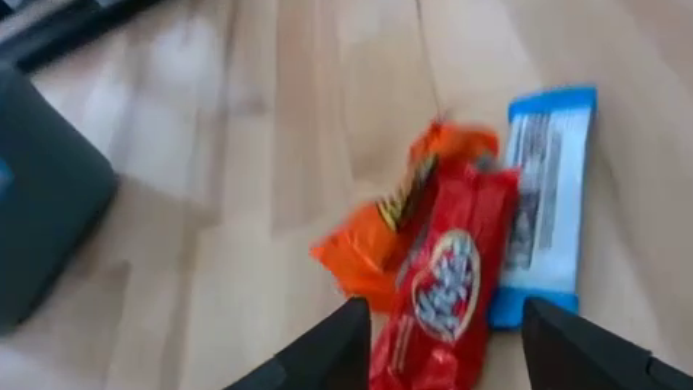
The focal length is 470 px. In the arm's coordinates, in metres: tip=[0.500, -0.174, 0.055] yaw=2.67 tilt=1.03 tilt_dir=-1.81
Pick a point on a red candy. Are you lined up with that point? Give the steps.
Red candy: at (427, 351)
Where the gripper would land, going straight down: (491, 379)
Error right in the image ≈ -0.015 m
Error up in the image ≈ 0.006 m
Image right, in the arm's axes = (cos(yaw), sin(yaw)) = (cos(2.67), sin(2.67)) = (-0.891, 0.454)
Image up, in the arm's axes = (-sin(yaw), cos(yaw)) = (-0.454, -0.891)
Move = error right × image right + error up × image up = -0.015 × (-0.891, 0.454) + 0.006 × (-0.454, -0.891) = (0.011, -0.012) m
Goal = tip + move = (0.500, -0.174) + (0.011, -0.012) = (0.511, -0.186) m
Length of the move = √(0.011² + (-0.012)²) = 0.016 m
Lined up (within 0.02 m)? 0.016 < 0.02, so yes
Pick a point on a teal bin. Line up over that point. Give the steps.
Teal bin: at (25, 176)
Where the gripper would land, going straight down: (491, 379)
Error right in the image ≈ -0.212 m
Error up in the image ≈ 0.112 m
Image right, in the arm's axes = (cos(yaw), sin(yaw)) = (cos(2.67), sin(2.67)) = (-0.891, 0.454)
Image up, in the arm's axes = (-sin(yaw), cos(yaw)) = (-0.454, -0.891)
Move = error right × image right + error up × image up = -0.212 × (-0.891, 0.454) + 0.112 × (-0.454, -0.891) = (0.138, -0.196) m
Goal = tip + move = (0.500, -0.174) + (0.138, -0.196) = (0.638, -0.370) m
Length of the move = √(0.138² + (-0.196)²) = 0.240 m
Lined up before moving (within 0.02 m)? 0.240 ≥ 0.02, so no
